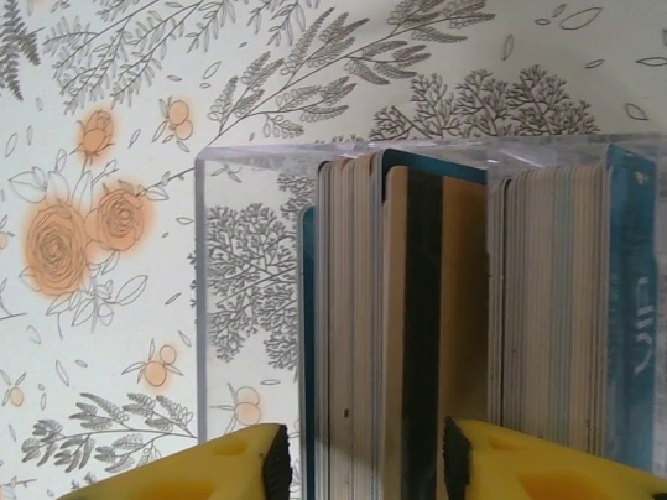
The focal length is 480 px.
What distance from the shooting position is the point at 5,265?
243 mm

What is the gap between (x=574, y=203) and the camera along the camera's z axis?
0.08 meters

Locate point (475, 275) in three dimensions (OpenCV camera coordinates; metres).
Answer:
(0.028, 0.005, 0.094)

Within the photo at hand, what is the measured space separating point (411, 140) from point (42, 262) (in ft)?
0.60

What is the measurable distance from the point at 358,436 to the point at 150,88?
0.17 metres

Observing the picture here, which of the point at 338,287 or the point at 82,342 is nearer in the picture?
the point at 338,287

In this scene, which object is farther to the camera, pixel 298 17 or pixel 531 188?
pixel 298 17

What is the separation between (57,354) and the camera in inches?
9.01

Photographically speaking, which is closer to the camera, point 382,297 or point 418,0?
point 382,297

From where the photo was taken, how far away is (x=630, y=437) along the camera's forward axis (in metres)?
0.08

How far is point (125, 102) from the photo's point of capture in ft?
0.69

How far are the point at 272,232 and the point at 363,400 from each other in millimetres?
101

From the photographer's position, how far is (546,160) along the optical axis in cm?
14.1

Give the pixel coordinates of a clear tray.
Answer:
(246,274)

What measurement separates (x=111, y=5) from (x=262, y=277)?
0.448ft

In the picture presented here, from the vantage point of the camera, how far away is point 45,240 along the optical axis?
0.758 feet

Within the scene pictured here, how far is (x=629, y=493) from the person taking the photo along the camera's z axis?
2.36 inches

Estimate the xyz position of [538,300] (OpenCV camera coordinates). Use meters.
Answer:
(0.036, 0.009, 0.083)
